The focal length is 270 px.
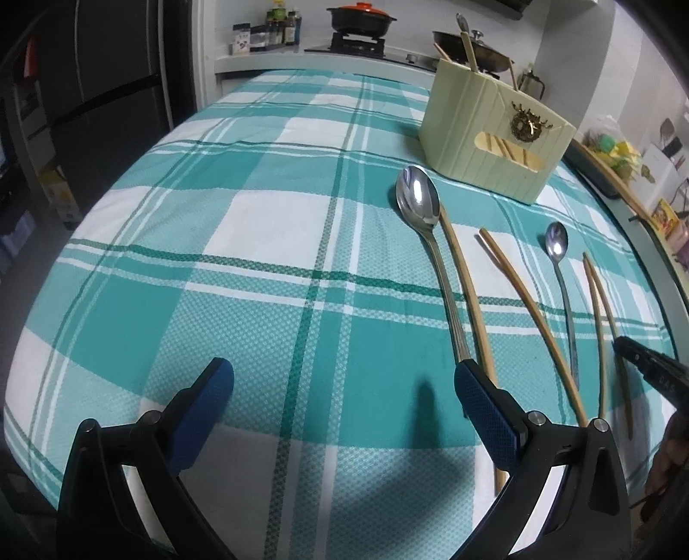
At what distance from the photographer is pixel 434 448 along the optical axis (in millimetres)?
108

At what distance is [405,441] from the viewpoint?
0.11m

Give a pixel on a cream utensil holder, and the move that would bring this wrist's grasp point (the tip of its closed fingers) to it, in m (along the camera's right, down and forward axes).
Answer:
(495, 142), offset (0.161, -0.184, 0.086)

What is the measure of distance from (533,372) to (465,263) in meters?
0.09

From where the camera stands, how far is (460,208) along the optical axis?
0.23 m

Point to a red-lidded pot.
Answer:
(361, 19)

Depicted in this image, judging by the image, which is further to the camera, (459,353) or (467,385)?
(459,353)

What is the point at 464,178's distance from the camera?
0.832ft

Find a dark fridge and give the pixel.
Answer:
(86, 107)

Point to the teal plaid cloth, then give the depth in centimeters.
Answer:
(258, 241), 17.2 centimeters

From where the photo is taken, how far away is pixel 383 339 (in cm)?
14.1

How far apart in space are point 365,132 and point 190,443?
1.150 feet

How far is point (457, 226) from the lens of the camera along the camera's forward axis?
0.21 m

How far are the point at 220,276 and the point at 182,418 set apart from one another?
0.335ft

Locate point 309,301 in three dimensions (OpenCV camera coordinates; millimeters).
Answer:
(-18, 9, 149)

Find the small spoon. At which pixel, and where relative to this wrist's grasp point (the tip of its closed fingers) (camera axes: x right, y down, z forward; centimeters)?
(556, 247), offset (21.8, -7.3, 7.3)

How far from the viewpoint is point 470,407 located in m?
0.09

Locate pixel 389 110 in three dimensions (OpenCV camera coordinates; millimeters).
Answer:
(82, -300, 380)

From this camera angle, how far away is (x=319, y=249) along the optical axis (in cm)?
17.3

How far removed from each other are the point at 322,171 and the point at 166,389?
0.699 ft

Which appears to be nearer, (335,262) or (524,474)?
(524,474)

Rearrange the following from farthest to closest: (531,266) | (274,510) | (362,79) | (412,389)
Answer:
(362,79) > (531,266) > (412,389) > (274,510)
